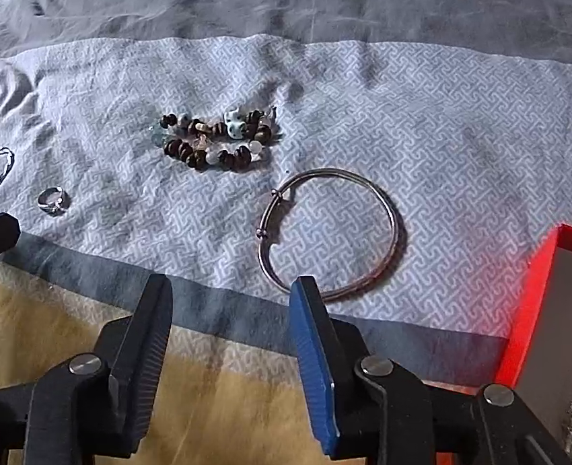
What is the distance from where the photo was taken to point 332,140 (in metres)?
0.225

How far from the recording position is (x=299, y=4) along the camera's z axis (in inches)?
11.55

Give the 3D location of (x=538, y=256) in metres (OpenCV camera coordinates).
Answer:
(0.116, 0.014, 0.164)

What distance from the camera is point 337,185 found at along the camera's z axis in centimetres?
21.3

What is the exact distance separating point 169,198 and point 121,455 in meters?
0.173

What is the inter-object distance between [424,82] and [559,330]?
0.162 m

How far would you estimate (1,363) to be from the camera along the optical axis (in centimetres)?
18.1

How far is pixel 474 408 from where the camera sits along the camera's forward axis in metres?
0.075

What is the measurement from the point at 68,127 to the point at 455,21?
0.973ft

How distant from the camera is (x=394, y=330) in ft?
0.574

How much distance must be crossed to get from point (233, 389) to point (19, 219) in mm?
172

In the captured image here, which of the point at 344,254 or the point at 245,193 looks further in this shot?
the point at 245,193

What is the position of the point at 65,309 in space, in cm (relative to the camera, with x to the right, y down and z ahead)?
(-11.5, 4.4, 19.7)

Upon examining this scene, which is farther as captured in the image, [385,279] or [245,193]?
[245,193]

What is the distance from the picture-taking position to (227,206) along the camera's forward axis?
0.217m

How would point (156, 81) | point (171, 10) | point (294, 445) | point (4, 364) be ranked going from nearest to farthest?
point (294, 445)
point (4, 364)
point (156, 81)
point (171, 10)

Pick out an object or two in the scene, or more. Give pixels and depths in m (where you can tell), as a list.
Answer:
- red box (523, 307): 0.157 m
- small silver ring (53, 200)
- plain silver bangle (330, 253)
- beaded bracelet (219, 142)

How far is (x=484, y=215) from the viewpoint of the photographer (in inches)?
7.51
